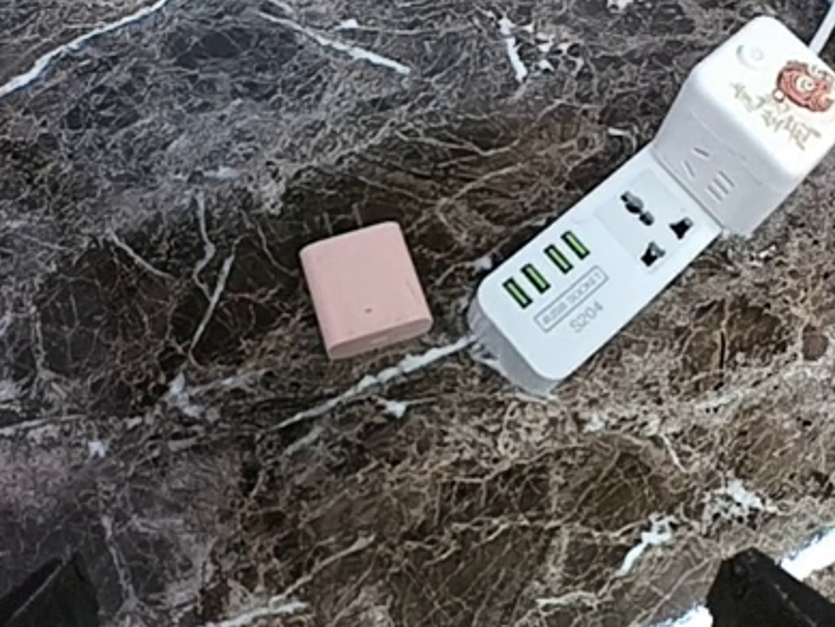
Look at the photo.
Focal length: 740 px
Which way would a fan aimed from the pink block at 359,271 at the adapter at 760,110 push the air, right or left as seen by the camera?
Right.
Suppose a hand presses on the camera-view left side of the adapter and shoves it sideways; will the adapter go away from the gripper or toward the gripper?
Away from the gripper.
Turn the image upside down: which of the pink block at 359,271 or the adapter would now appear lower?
The adapter.
